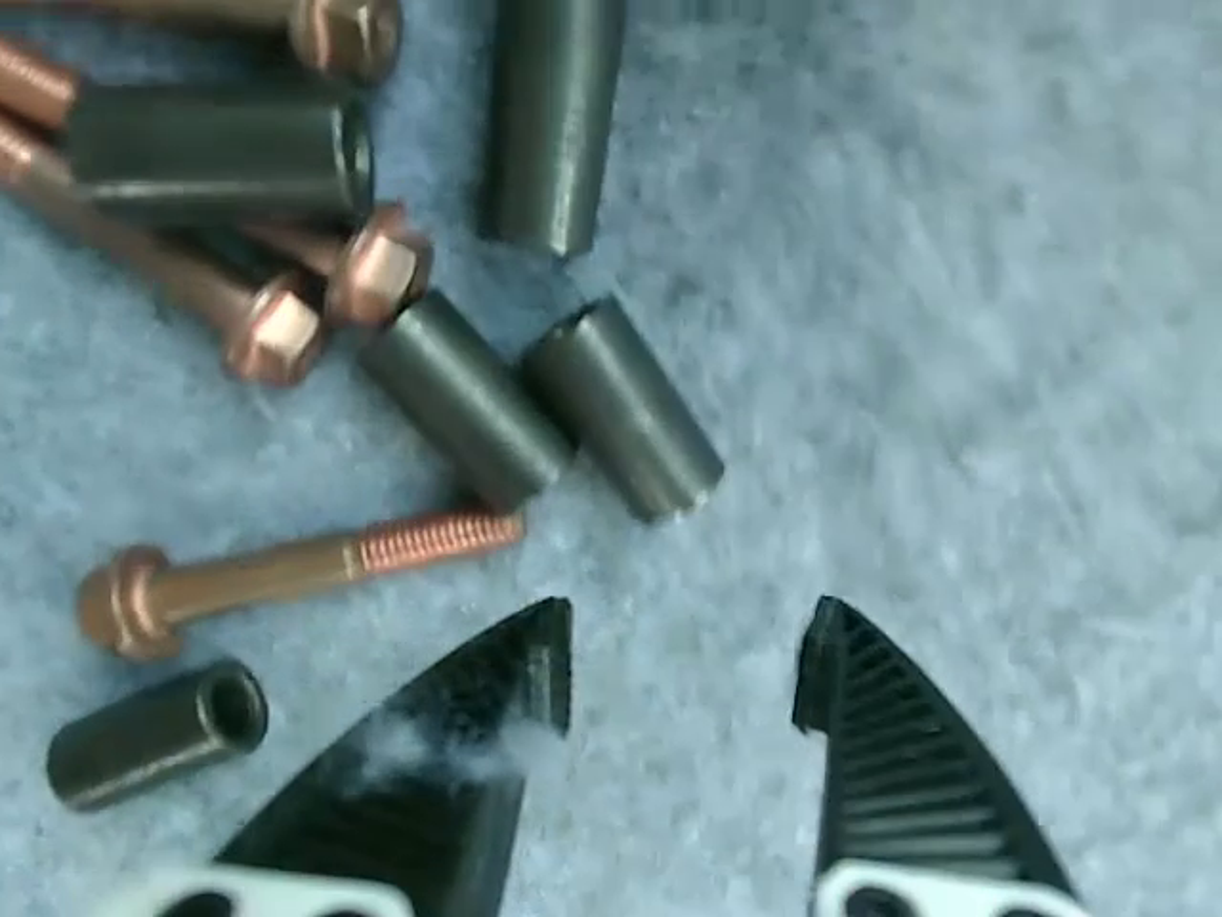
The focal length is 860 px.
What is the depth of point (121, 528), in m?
0.150
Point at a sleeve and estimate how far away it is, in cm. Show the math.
Location: (625, 405)
Opposite edges: (561, 324), (686, 511)
Apparent span = sqrt((686 - 561)^2 + (511 - 324)^2) = 225 px
Real span ≈ 3.5 cm
Depth = focal length * real span / apparent span = 860 * 3.5 / 225 = 13.4 cm
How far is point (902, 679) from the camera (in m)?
0.110
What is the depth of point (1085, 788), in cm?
17.3
